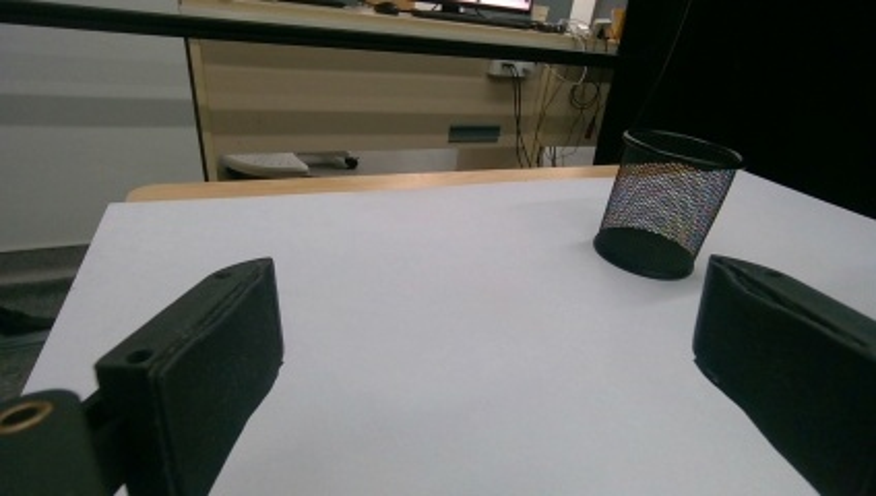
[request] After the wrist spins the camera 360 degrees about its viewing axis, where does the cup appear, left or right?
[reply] Right.
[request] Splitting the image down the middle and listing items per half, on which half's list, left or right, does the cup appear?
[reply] Right.
